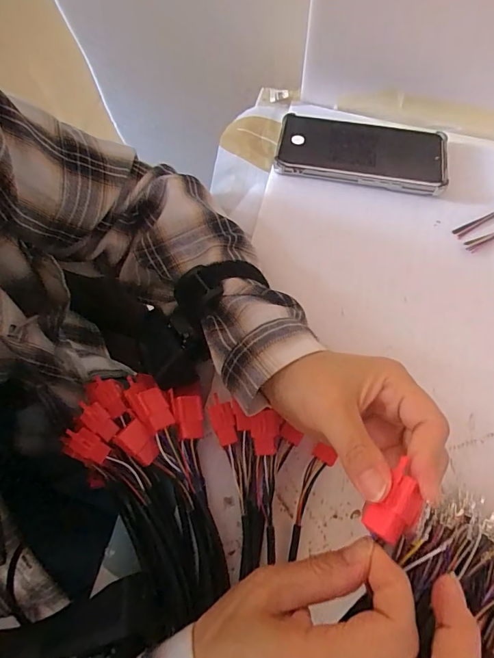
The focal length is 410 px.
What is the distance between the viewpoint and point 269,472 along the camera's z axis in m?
0.29

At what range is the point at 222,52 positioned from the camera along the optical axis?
0.58 metres

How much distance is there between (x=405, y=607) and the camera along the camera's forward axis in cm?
16.8

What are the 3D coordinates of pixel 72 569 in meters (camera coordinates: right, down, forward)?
(-0.194, 0.267, 0.461)

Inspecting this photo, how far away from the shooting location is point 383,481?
198 millimetres

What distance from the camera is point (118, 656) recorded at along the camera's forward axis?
8.98 inches

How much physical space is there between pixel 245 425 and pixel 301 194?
9.09 inches

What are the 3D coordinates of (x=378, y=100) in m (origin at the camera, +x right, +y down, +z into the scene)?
(0.137, -0.238, 0.433)

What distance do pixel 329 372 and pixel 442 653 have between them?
13.1 cm

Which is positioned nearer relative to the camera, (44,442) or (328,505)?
(328,505)

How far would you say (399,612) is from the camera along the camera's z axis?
0.17 metres

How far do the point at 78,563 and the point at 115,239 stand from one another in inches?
14.33

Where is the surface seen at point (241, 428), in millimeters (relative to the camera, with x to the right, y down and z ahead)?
(-4, 72, 300)

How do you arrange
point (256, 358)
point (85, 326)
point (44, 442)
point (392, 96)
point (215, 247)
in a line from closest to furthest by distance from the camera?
point (256, 358) < point (215, 247) < point (392, 96) < point (44, 442) < point (85, 326)

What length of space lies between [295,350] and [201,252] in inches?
4.39

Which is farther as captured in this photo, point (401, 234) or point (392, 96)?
point (392, 96)

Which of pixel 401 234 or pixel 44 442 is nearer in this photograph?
pixel 401 234

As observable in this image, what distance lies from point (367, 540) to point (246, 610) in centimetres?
6.4

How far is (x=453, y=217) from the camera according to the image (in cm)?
38.9

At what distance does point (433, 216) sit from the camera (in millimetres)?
389

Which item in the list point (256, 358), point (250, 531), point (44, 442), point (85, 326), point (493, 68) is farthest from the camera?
point (85, 326)

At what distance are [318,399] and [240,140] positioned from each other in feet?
1.02

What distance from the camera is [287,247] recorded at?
374 millimetres
